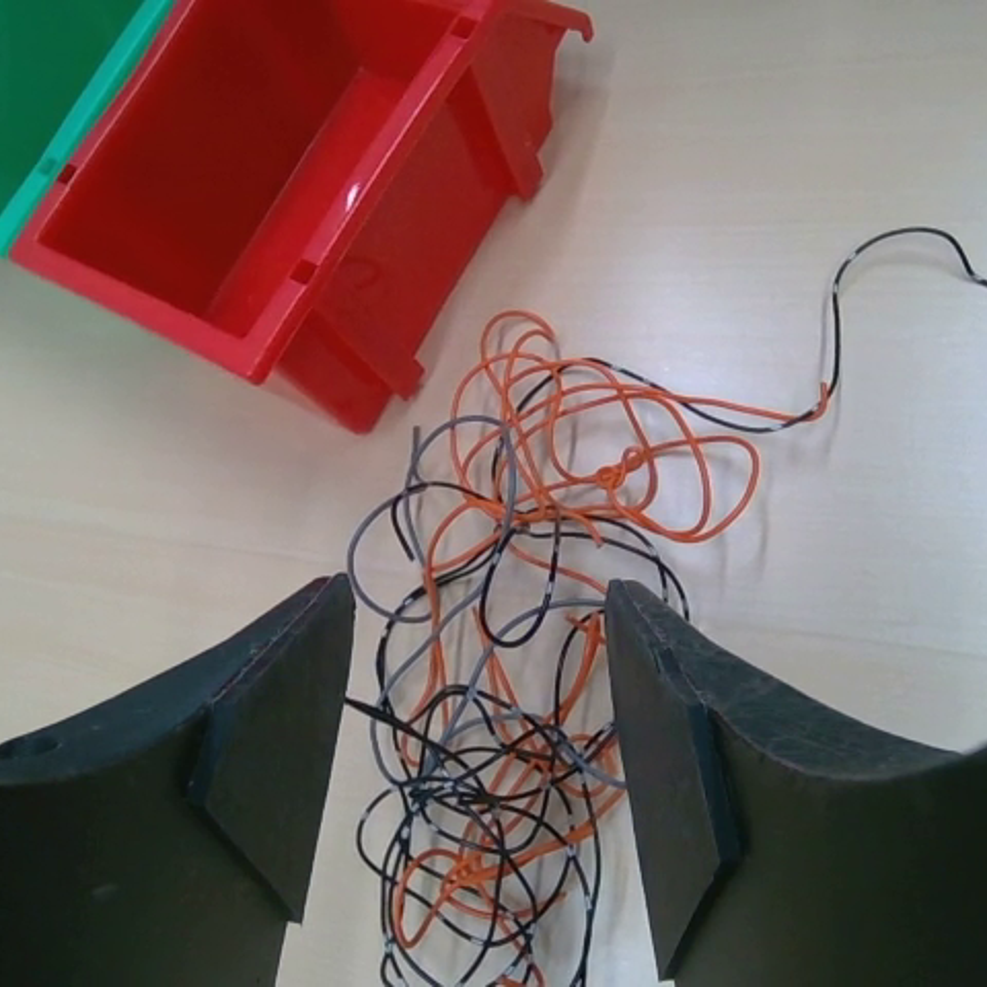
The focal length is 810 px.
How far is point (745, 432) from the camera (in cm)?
26.1
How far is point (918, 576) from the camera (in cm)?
23.5
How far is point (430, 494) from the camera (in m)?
0.29
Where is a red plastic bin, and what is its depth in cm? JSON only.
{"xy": [303, 165], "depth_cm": 34.0}
